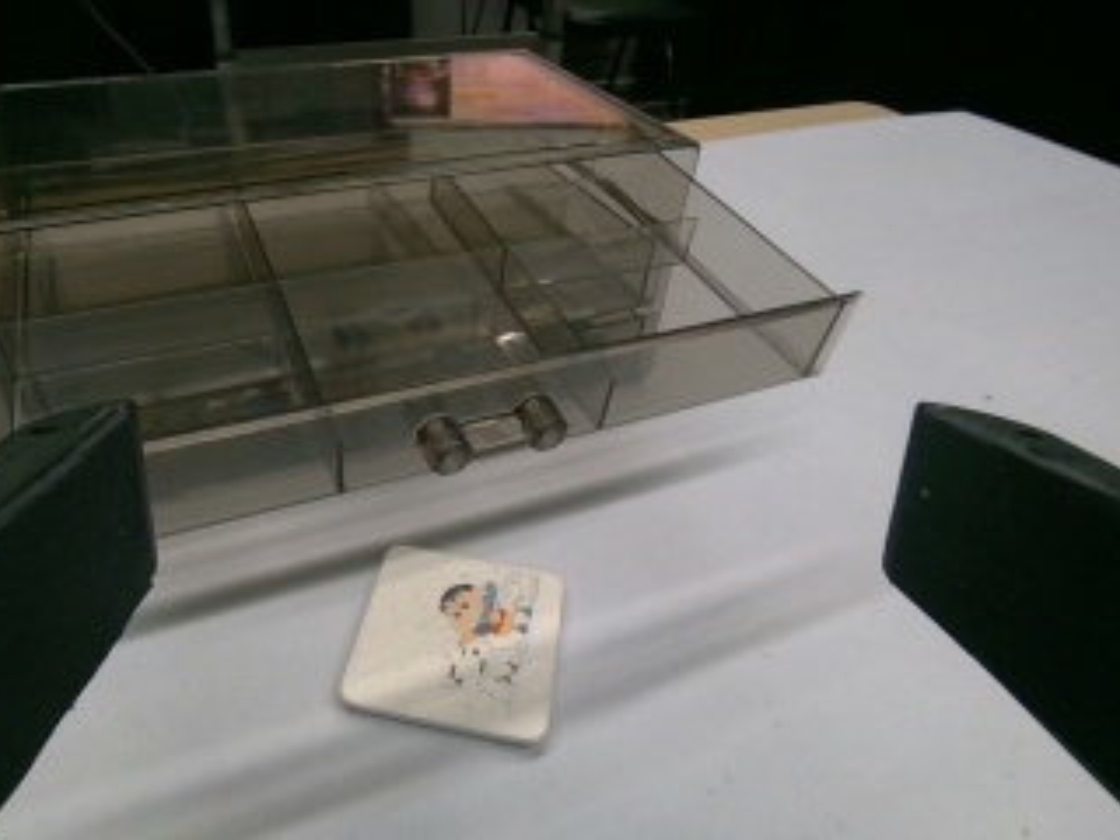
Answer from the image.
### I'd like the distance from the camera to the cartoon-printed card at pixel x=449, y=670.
Approx. 21.6 centimeters.

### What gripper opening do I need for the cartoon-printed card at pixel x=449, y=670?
Approx. 5.8 centimeters.

